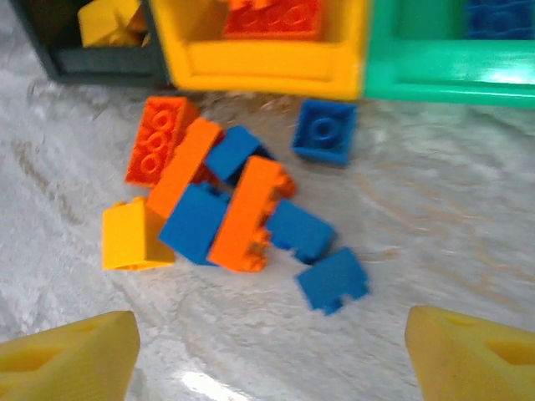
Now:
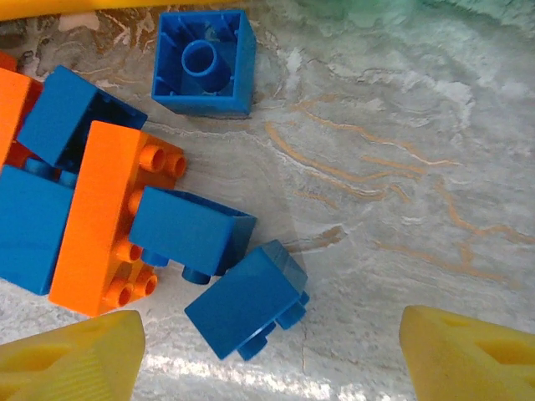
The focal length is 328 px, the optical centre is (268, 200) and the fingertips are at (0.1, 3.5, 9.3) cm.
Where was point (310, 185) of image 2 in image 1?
[381, 217]
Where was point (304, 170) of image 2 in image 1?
[378, 208]
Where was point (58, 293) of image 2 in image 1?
[216, 254]
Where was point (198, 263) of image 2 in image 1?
[308, 249]
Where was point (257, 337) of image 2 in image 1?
[335, 302]
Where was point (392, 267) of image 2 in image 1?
[430, 282]
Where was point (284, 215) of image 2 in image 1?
[360, 235]
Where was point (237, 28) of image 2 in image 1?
[349, 114]
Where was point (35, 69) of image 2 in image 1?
[207, 117]
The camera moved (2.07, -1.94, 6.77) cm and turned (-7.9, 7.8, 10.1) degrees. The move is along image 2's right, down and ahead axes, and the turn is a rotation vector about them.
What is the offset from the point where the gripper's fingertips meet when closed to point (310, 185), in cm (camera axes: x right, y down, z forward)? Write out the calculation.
Same point in image 1: (381, 217)
Lens distortion: small
With the camera's turn undone = (381, 217) rotated by (7.9, -7.8, -10.1) degrees = (331, 156)
Shift in y = 156 - 185 = -29 px
Pixels from centre = 156 - 200 = -44 px
Depth = (focal length × move down - pixels from centre × move ahead) / shift = (328 × (-1.94) - (-44) × 6.77) / (-29) = (-636.32 - (-297.88)) / (-29) = -338.44 / (-29) = 11.7 cm
Right of the camera = (x - centre x) × depth / focal length = (310 - 268) × 11.7 / 328 = 1.5 cm
Down from the camera = (y - centre y) × depth / focal length = (185 - 200) × 11.7 / 328 = -0.5 cm
Offset = (right, down, depth) - fingertips = (1.5, -0.5, 11.7) - (0.1, 3.5, 9.3) = (1.4, -4.0, 2.4) cm
Between the fingers? no
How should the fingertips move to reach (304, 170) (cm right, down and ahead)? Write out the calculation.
Same point in image 1: (378, 208)
Lens distortion: small
With the camera's turn undone = (378, 208) rotated by (7.9, -7.8, -10.1) degrees = (327, 148)
Shift in x = 327 - 304 = 23 px
Pixels from centre = 327 - 268 = 59 px
Depth = (focal length × move right - pixels from centre × move ahead) / shift = (328 × 2.07 - 59 × 6.77) / 23 = (678.96 - 399.43) / 23 = 279.53 / 23 = 12.2 cm
Right of the camera = (x - centre x) × depth / focal length = (304 - 268) × 12.2 / 328 = 1.3 cm
Down from the camera = (y - centre y) × depth / focal length = (170 - 200) × 12.2 / 328 = -1.1 cm
Offset = (right, down, depth) - fingertips = (1.3, -1.1, 12.2) - (0.1, 3.5, 9.3) = (1.2, -4.6, 2.9) cm
Between the fingers? no
